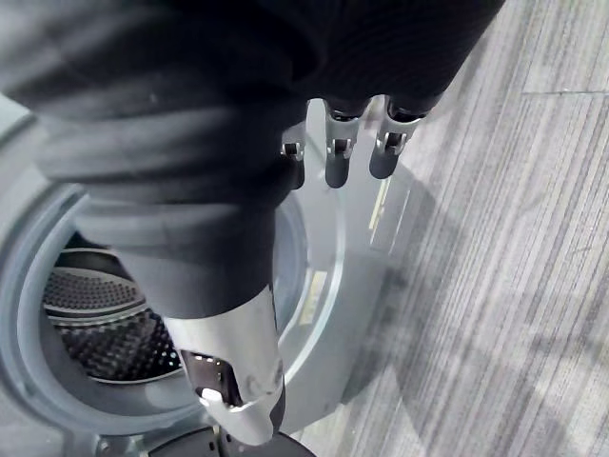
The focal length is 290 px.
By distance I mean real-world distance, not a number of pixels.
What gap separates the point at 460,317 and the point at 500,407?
150 mm

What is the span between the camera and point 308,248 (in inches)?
16.77

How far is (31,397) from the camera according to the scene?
0.23 metres

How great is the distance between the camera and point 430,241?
1.932ft

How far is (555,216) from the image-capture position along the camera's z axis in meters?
0.47

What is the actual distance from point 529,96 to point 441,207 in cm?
23.9

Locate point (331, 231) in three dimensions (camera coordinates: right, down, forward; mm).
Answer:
(54, -13, 447)

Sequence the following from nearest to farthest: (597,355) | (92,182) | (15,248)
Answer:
(92,182) < (15,248) < (597,355)

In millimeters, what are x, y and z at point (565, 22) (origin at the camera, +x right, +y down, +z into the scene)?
(473, -384, 488)

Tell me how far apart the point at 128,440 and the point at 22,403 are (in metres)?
0.13

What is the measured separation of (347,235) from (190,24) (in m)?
0.45

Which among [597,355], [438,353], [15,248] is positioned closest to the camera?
[15,248]

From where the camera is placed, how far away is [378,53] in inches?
2.51

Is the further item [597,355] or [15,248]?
[597,355]

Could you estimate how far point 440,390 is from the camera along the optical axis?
0.54 meters

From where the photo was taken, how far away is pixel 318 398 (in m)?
0.56

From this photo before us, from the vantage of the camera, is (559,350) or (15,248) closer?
(15,248)

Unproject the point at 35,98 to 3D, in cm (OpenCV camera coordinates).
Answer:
(-3.9, -2.1, 4.2)

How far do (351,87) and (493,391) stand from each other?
0.60 metres

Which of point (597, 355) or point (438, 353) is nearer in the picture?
point (597, 355)

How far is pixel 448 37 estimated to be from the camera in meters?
0.07

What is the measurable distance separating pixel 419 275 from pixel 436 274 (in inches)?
1.30

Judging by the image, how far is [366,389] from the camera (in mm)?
628
